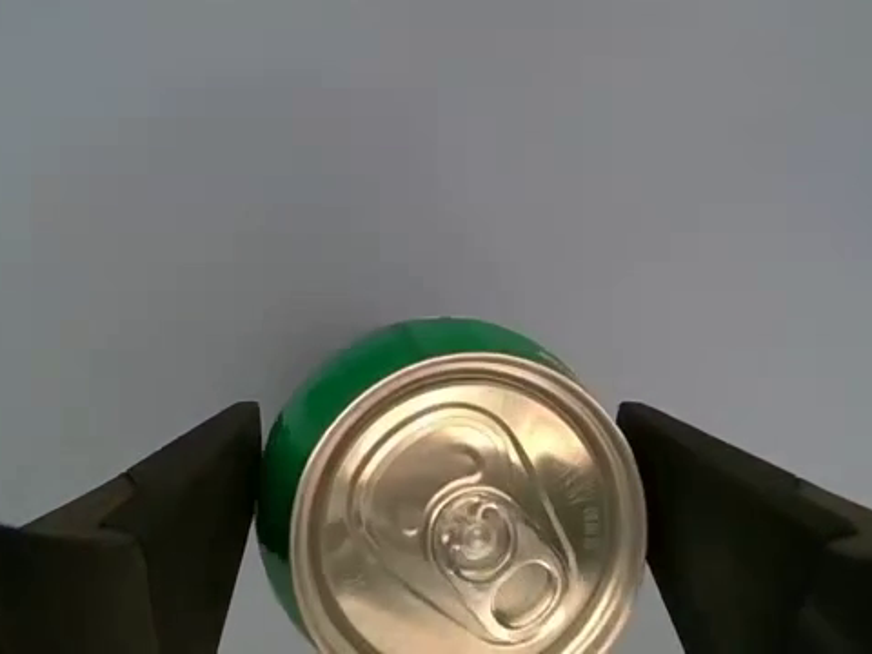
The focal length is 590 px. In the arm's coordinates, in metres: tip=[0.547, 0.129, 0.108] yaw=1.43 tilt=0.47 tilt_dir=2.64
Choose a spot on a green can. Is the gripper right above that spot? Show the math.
Green can: at (447, 489)
Going straight down, the gripper lands at: (440, 430)
Error right in the picture ≈ -0.006 m
Error up in the picture ≈ -0.006 m
Picture right, in the arm's axes = (cos(yaw), sin(yaw)) = (cos(1.43), sin(1.43)) = (0.140, 0.990)
Picture up, in the arm's axes = (-sin(yaw), cos(yaw)) = (-0.990, 0.140)
Move = error right × picture right + error up × picture up = -0.006 × (0.140, 0.990) + (-0.006) × (-0.990, 0.140) = (0.005, -0.007) m
Target = tip + move = (0.547, 0.129) + (0.005, -0.007) = (0.552, 0.122) m
Distance to move = √(0.005² + (-0.007)²) = 0.009 m
Lined up (within 0.02 m)? 0.009 < 0.02, so yes
